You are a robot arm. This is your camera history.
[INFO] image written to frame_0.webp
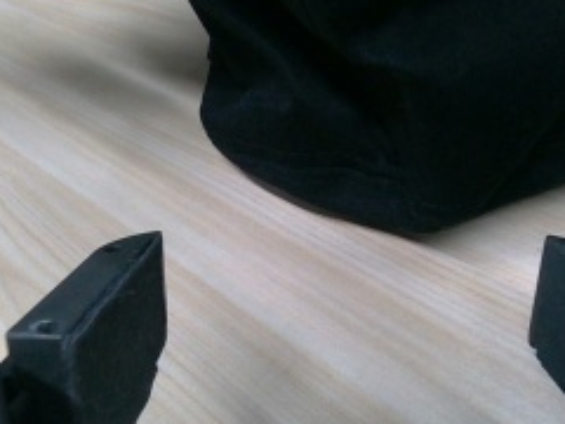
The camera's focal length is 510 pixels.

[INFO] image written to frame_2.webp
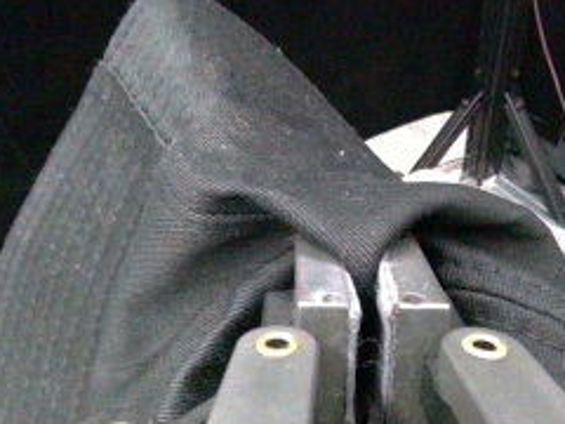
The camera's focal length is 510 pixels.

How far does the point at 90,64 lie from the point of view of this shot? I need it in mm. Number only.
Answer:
970
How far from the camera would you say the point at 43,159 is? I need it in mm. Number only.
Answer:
1025
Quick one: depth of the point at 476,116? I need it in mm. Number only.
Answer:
1413
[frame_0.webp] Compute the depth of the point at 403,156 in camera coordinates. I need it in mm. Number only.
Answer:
146
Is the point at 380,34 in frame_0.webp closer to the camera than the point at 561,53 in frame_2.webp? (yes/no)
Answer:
Yes.
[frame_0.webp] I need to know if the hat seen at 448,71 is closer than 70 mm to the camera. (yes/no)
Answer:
No.
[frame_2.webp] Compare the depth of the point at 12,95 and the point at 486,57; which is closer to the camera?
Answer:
point at 12,95
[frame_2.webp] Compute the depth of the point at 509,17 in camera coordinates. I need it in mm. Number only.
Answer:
1218
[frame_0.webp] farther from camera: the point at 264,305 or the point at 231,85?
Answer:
point at 231,85
